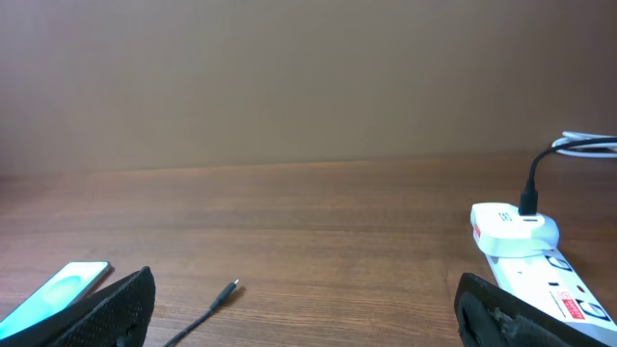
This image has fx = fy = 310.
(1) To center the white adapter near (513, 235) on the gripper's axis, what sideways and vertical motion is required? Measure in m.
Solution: 0.20 m to the right, 0.11 m down
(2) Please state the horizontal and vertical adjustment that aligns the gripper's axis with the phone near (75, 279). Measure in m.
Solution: 0.29 m to the left, 0.21 m down
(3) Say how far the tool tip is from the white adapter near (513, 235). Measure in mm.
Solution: approximately 282 mm
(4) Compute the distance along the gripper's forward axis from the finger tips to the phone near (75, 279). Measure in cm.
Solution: approximately 22 cm
